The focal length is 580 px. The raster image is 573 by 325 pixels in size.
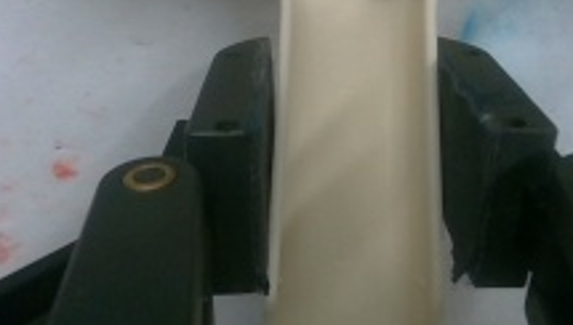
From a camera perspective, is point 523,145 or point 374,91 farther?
point 374,91

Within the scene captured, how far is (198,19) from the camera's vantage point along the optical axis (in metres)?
0.111

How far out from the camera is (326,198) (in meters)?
0.098

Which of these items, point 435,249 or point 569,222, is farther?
point 435,249

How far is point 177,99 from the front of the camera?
0.109 meters

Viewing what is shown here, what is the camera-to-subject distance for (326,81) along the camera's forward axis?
9.9cm

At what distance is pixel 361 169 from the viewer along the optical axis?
9.8cm

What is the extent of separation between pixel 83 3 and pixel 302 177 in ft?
0.180

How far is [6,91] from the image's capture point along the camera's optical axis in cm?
11.0

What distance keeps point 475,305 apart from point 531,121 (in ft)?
0.137

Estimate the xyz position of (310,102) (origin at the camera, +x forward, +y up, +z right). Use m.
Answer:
(0.099, 0.010, 0.004)

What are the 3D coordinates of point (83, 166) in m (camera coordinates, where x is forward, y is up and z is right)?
(0.109, -0.001, -0.037)

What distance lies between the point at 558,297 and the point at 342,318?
0.133 feet

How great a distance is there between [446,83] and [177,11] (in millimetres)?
55

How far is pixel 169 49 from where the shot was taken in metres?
0.110

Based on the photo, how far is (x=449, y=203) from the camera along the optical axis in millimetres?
83

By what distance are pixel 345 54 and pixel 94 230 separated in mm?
56

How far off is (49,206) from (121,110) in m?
0.022

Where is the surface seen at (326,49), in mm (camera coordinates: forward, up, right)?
(100, 20, 7)

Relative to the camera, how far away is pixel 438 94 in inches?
3.45
